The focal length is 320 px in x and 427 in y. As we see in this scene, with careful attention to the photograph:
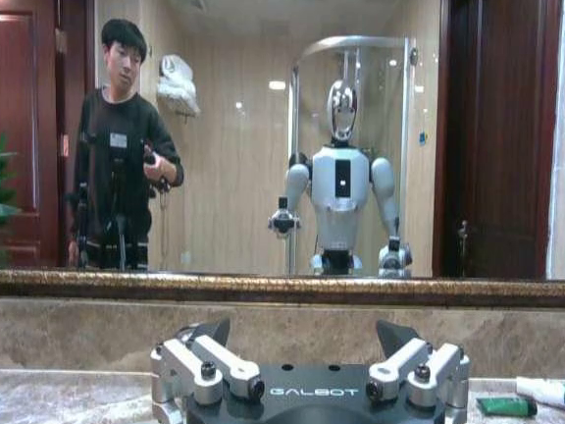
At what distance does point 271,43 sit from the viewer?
2.893 meters

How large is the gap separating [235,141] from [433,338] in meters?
2.377

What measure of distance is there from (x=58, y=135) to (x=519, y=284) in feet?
7.526

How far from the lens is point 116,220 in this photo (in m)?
1.423

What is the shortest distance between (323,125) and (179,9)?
1.411 meters

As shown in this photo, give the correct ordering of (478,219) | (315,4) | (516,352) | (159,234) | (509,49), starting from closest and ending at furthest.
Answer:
(516,352) < (509,49) < (478,219) < (159,234) < (315,4)

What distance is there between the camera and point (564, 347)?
697 mm

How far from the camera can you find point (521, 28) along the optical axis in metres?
1.309

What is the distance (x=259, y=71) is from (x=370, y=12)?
40.21 inches

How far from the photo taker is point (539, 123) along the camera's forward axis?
116.1 cm

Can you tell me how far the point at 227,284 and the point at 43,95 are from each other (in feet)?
6.062

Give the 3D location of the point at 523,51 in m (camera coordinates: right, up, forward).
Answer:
(1.008, 0.503, 1.289)

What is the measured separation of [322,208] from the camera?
143.0cm

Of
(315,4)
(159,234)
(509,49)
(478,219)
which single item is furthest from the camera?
(315,4)

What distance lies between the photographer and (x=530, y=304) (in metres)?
0.701

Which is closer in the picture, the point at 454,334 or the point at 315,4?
the point at 454,334

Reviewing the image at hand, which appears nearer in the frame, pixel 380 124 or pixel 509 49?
pixel 509 49

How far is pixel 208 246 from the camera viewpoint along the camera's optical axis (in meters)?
2.726

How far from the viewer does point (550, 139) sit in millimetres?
1095

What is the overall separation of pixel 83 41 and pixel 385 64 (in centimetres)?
202.3

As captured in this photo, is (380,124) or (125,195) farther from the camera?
(380,124)

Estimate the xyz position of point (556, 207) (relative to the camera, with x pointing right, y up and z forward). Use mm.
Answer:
(954, 11, 1058)

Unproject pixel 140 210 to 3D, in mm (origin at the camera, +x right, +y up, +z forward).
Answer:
(-690, 4, 1545)
